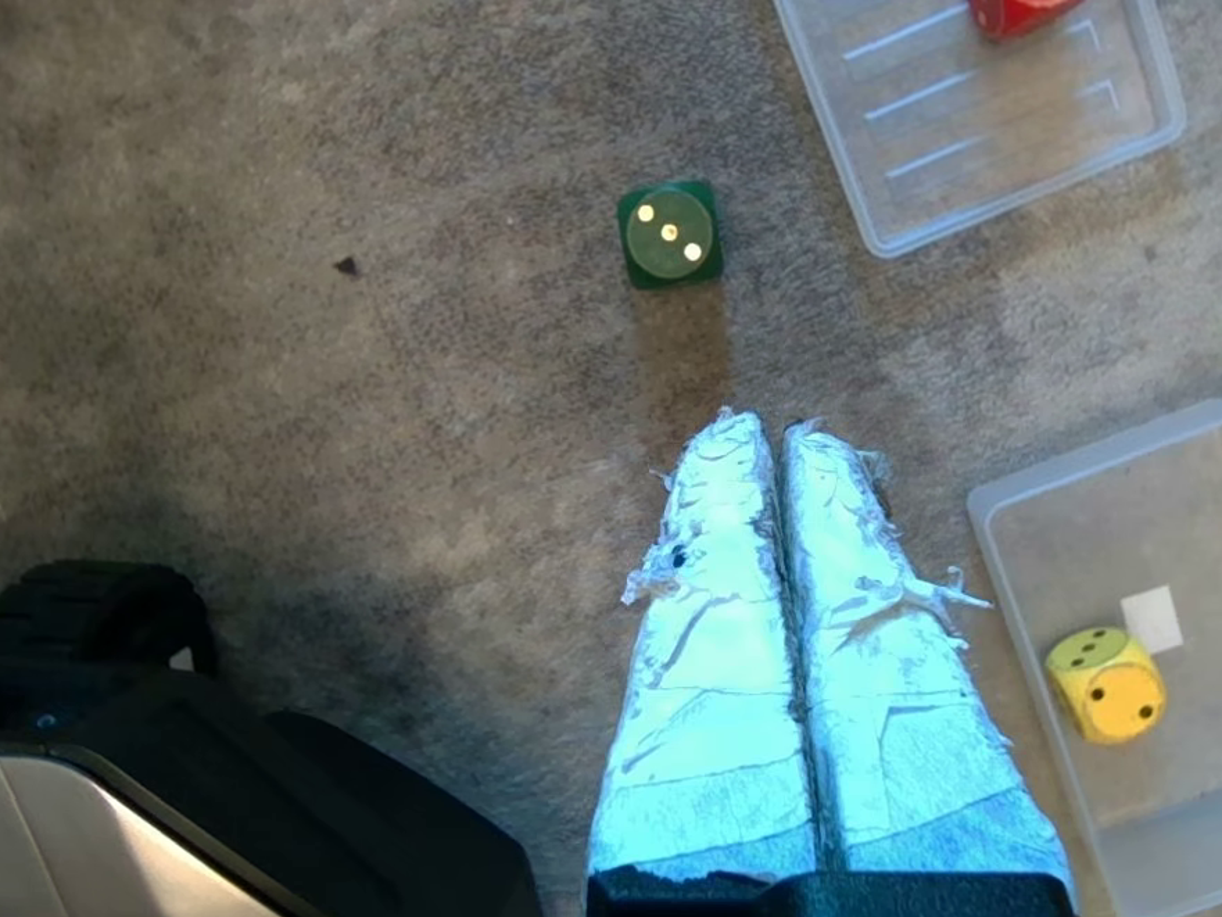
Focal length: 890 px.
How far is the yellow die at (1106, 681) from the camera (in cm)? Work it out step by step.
Real span ≈ 6.4 cm
Edge pixels: (1081, 631), (1134, 737)
Span in pixels = √((1134 − 1081)² + (737 − 631)²) = 119 px
Depth = focal length × real span / span in pixels = 890 × 6.4 / 119 = 47.9 cm
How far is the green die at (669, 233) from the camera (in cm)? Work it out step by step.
Real span ≈ 4.9 cm
Edge pixels: (662, 185), (678, 284)
Span in pixels = √((678 − 662)² + (284 − 185)²) = 100 px
Depth = focal length × real span / span in pixels = 890 × 4.9 / 100 = 43.6 cm
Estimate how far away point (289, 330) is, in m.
0.511
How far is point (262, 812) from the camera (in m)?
0.346
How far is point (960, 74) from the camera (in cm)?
47.7
